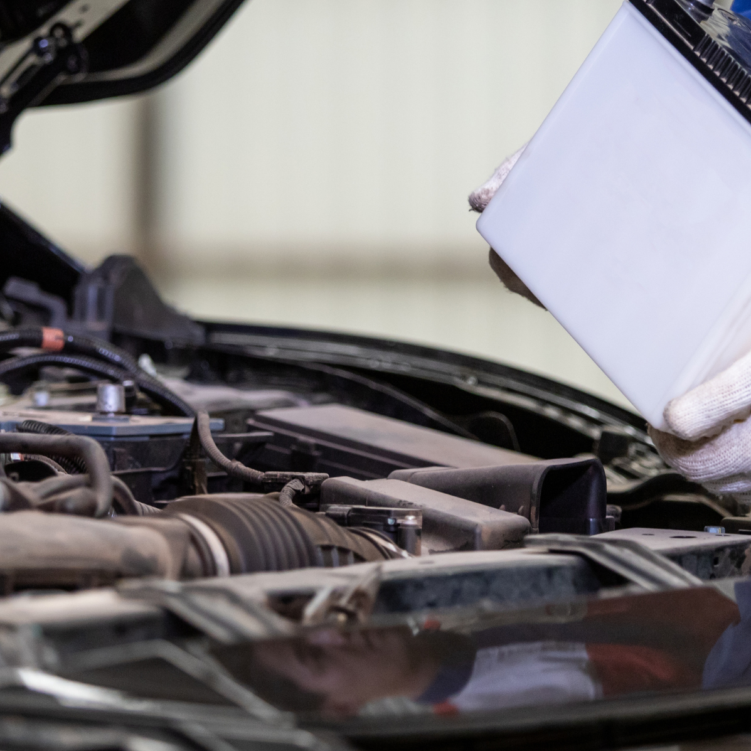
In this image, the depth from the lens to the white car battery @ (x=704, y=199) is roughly 116.5 cm.
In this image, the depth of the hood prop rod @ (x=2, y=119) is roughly 185.5 cm.
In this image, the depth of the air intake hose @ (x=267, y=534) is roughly 111.3 cm.
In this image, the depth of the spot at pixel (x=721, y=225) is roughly 115.5 cm.
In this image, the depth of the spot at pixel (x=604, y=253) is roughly 120.6 cm.
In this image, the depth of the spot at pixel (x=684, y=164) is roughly 118.0 cm.
